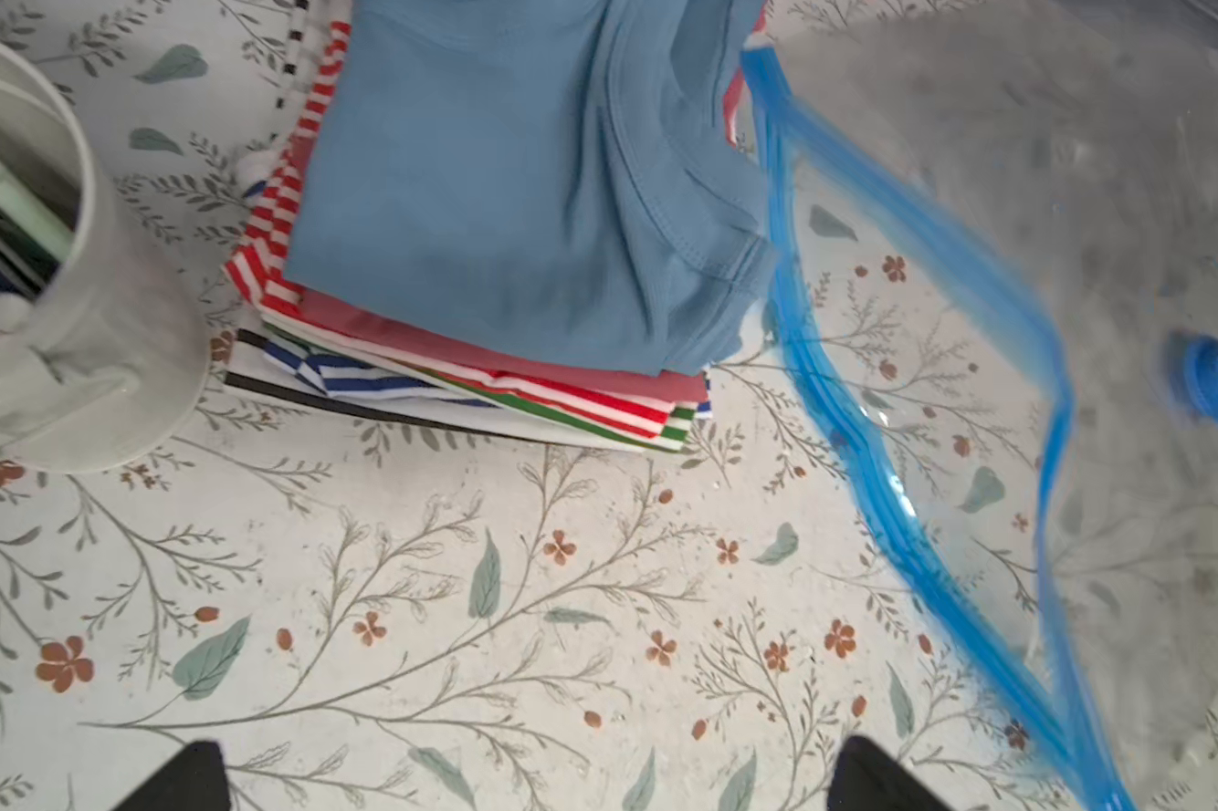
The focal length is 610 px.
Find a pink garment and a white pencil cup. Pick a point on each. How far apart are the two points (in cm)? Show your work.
Pink garment: at (334, 315), depth: about 23.8 cm
White pencil cup: at (66, 398), depth: about 16.7 cm
Gap in the image plane: about 6.1 cm
Depth gap = 23.8 - 16.7 = 7.1 cm
Distance = sqrt(gap in the image plane^2 + depth gap^2) = sqrt(6.1^2 + 7.1^2) = 9.4 cm
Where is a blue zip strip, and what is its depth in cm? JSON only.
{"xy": [997, 299], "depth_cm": 36.6}
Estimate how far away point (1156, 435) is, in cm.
36.9
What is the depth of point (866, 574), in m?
0.306
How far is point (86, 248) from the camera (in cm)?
14.9
